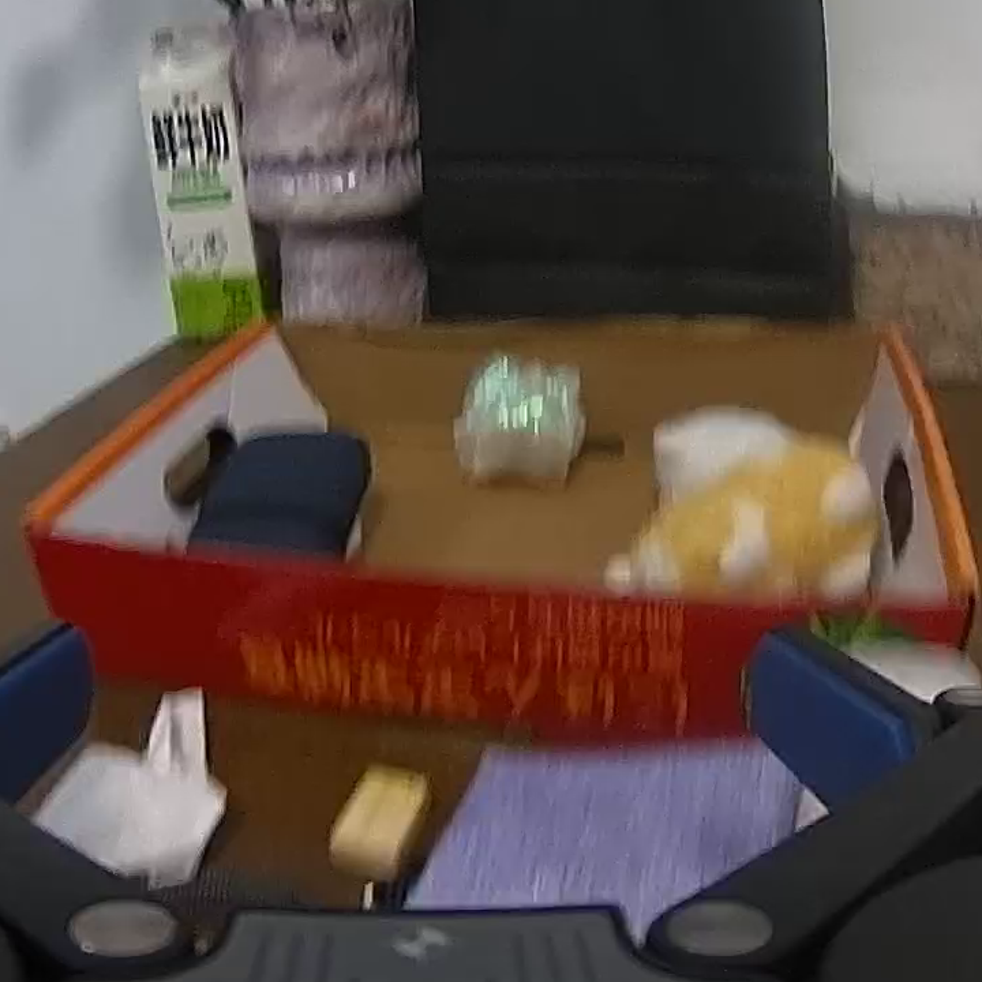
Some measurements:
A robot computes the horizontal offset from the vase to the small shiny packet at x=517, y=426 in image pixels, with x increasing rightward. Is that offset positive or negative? Positive.
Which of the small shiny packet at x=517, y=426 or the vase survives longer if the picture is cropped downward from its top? The small shiny packet.
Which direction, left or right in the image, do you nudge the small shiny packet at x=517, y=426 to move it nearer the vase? Left.
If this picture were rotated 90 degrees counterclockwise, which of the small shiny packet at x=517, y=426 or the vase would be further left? The vase.
